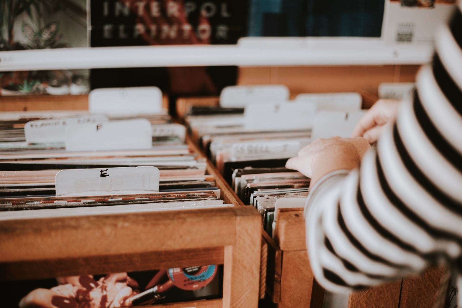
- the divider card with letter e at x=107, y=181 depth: 83.7 centimetres.
